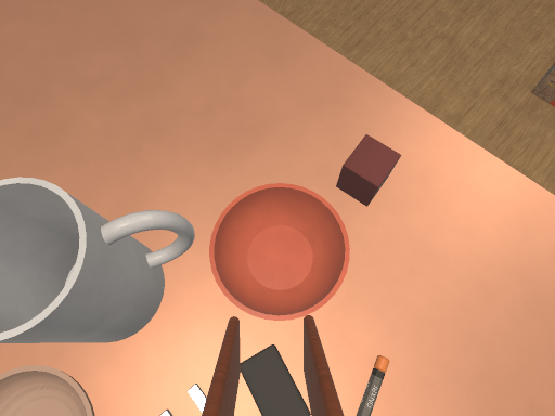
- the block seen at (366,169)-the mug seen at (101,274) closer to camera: the mug
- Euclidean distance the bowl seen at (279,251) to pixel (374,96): 15.4 centimeters
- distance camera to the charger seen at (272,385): 22.2 centimeters
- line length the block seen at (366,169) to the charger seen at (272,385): 14.7 centimeters
